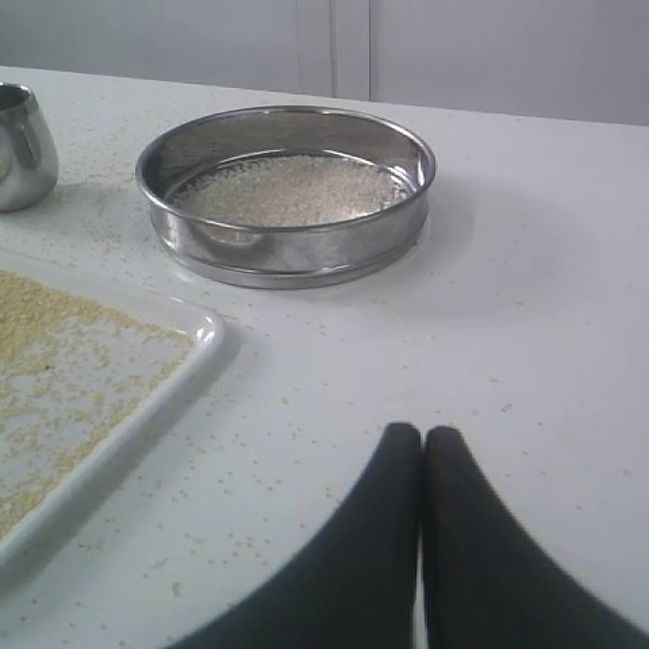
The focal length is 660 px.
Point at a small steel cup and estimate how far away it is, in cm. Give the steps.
Position in the image: (23, 148)
Opposite edges: (25, 87), (25, 207)
Apparent size = 207 - 87 = 120 px
Physical size ≈ 8.8 cm
Depth = focal length · physical size / apparent size = 660 · 8.8 / 120 = 48.4 cm
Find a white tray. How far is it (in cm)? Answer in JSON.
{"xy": [131, 354], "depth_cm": 37.2}
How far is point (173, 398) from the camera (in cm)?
34.5
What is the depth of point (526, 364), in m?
0.374
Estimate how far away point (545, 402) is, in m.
0.351
